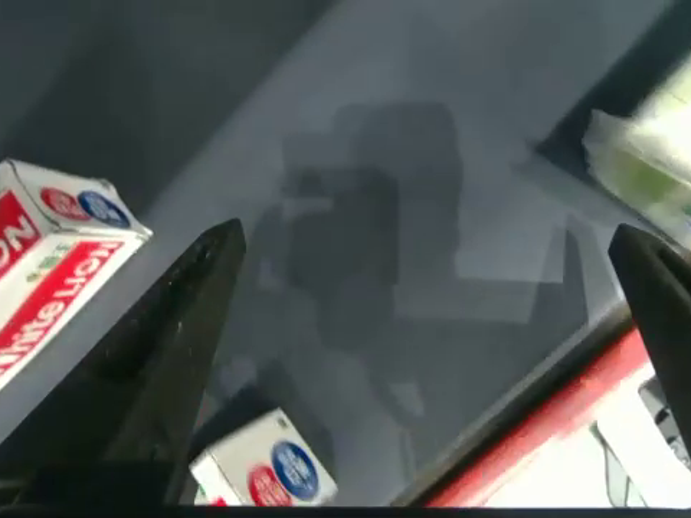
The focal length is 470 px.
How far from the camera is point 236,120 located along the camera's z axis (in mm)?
184

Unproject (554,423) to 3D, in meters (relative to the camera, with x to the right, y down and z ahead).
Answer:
(0.068, 0.054, 0.145)

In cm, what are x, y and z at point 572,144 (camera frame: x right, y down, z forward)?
(7.3, -3.7, 14.4)

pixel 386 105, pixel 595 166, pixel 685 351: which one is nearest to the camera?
pixel 685 351

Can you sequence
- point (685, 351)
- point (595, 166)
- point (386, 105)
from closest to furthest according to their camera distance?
point (685, 351) → point (595, 166) → point (386, 105)

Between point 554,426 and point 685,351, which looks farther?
point 554,426

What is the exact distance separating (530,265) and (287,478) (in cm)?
10.3

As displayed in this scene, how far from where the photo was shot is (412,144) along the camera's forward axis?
0.529 feet

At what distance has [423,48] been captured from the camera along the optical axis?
162mm

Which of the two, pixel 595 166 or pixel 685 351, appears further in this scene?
pixel 595 166

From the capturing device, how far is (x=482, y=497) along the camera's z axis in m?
0.153

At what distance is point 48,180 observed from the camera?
0.175 meters

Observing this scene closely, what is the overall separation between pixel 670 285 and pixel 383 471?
0.106 meters

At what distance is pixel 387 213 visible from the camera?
162 mm

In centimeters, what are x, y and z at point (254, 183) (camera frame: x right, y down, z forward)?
(-3.3, -2.8, 18.0)

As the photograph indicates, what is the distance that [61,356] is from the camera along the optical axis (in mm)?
201

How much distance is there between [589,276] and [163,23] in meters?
0.186

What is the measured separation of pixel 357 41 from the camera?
0.170m

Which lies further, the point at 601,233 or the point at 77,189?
the point at 77,189

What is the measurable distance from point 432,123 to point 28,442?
13.7cm

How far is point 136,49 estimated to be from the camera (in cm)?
19.6

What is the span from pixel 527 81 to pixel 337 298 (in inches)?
3.81

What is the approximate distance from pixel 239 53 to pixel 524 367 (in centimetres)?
15.4
